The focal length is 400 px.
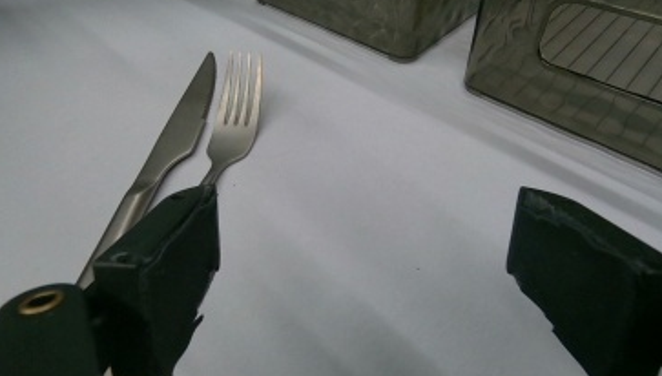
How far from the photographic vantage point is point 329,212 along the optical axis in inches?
6.62

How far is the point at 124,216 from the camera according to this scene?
0.173 m

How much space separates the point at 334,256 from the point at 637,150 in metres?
0.143

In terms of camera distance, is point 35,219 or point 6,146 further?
point 6,146

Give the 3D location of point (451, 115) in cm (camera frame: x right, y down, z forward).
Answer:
(6.1, -3.7, 20.2)

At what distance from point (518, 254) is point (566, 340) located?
0.81 inches

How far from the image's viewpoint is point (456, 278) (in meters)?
0.145

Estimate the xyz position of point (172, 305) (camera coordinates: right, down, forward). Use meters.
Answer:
(-0.029, 0.021, 0.071)

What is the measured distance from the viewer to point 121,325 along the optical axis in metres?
0.064

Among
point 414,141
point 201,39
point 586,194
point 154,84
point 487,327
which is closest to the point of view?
point 487,327

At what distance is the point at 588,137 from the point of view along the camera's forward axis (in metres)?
0.188

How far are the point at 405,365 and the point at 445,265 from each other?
1.57 inches

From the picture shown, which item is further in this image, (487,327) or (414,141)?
(414,141)

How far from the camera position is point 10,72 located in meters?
0.265

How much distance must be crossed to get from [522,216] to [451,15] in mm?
196

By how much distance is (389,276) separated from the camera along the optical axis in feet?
0.483

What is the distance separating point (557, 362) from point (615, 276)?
2.93 inches

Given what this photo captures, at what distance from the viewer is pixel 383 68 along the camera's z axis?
234mm

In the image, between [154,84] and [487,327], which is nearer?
[487,327]

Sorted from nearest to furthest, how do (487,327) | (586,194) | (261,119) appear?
(487,327), (586,194), (261,119)

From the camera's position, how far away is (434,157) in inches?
7.24

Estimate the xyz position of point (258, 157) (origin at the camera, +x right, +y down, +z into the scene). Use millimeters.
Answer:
(-36, -15, 192)

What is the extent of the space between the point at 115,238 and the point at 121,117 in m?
0.089
